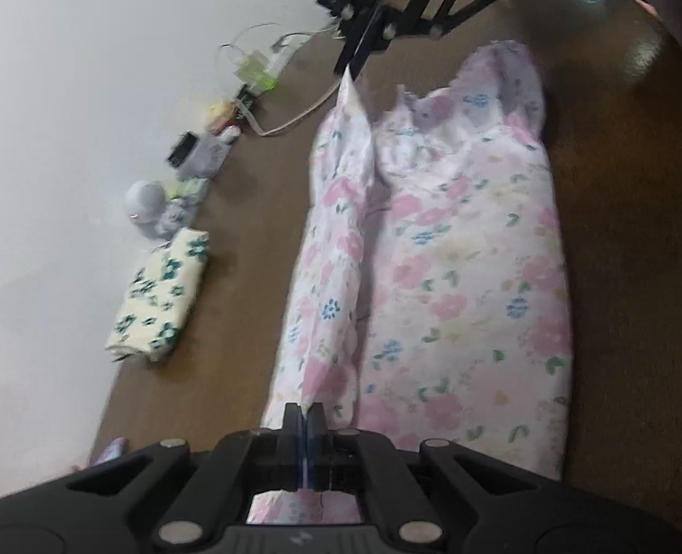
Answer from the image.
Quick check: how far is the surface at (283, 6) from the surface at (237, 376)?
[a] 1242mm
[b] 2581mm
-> a
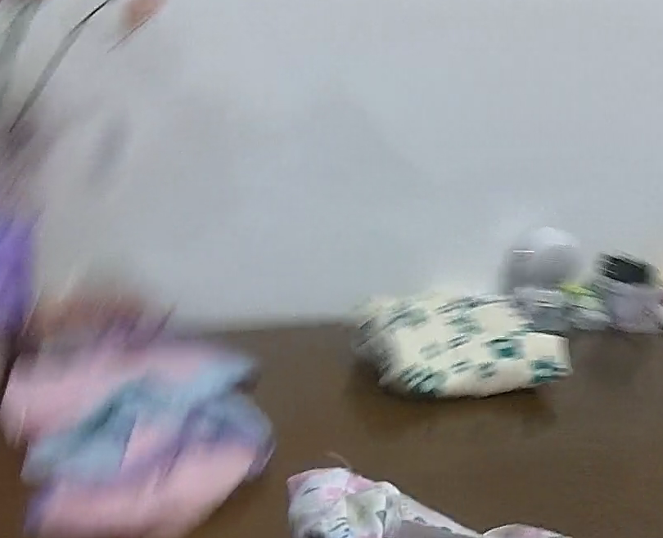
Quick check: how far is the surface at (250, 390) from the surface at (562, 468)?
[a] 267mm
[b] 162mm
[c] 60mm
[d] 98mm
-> a
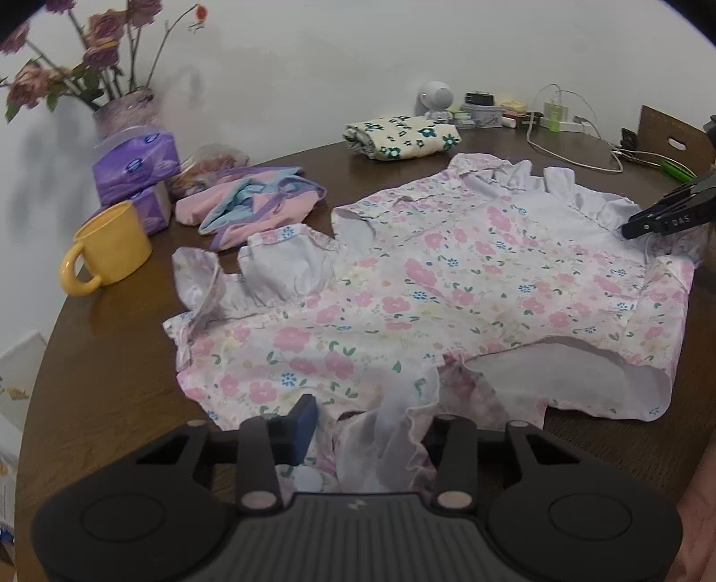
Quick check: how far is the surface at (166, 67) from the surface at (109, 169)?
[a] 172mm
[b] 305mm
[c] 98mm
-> b
